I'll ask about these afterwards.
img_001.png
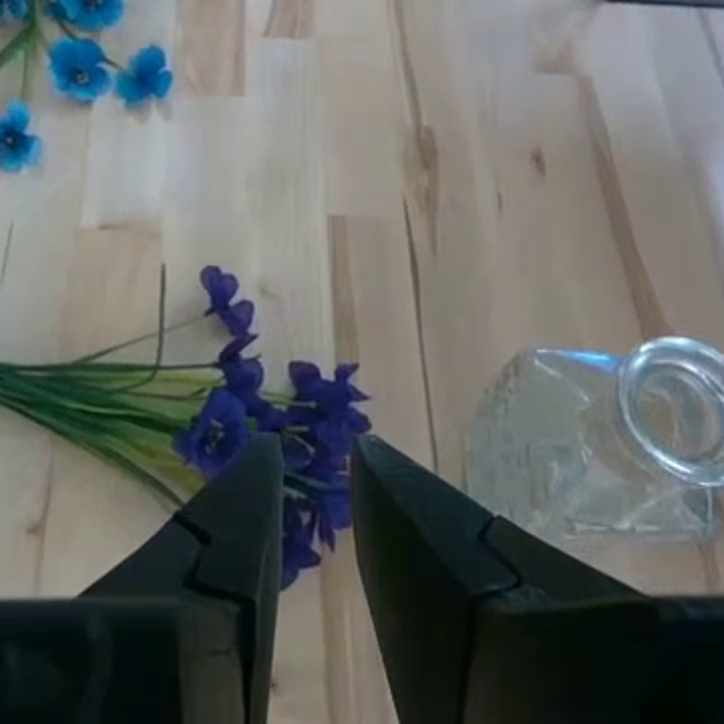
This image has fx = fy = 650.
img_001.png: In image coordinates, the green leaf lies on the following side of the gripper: left.
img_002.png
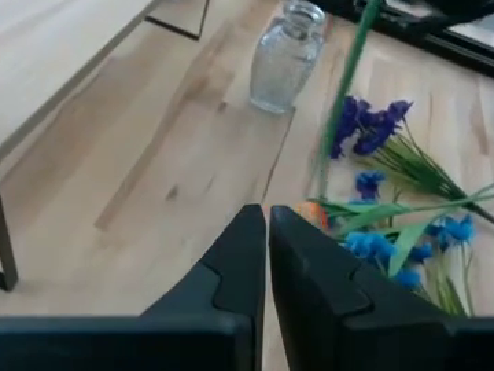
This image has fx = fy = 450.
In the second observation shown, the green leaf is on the right.
